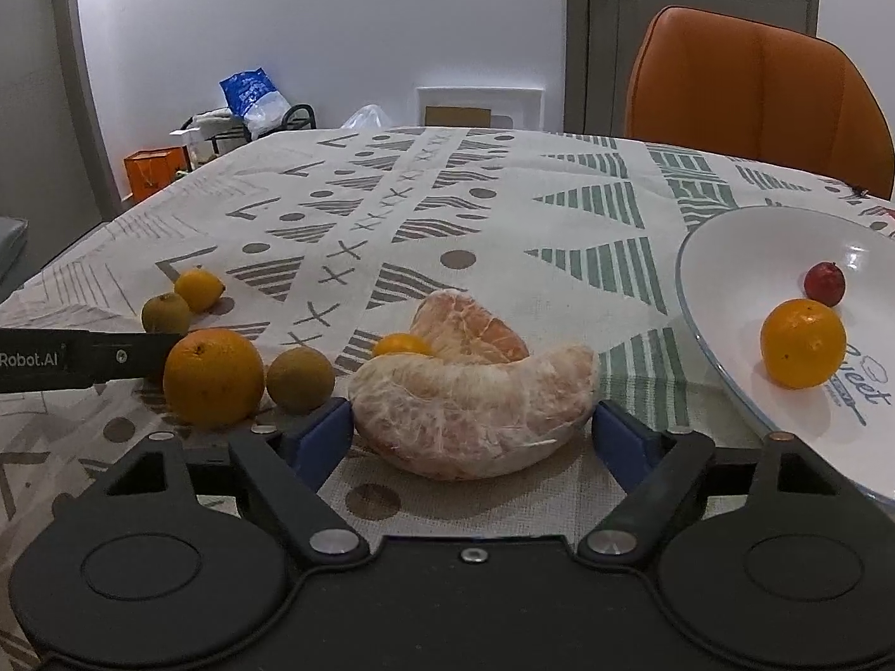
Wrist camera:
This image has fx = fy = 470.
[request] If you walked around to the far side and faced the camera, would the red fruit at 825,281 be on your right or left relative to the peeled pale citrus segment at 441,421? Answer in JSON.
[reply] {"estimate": "left"}
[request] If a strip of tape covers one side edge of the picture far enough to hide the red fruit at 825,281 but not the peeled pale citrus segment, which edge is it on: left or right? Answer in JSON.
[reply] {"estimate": "right"}
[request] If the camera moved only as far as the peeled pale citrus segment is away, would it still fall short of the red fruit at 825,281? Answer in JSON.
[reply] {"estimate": "yes"}
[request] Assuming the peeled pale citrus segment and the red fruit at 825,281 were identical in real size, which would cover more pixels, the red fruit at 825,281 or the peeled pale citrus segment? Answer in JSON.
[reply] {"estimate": "the peeled pale citrus segment"}
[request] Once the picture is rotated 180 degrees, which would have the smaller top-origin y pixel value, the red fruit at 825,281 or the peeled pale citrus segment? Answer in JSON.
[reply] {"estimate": "the peeled pale citrus segment"}
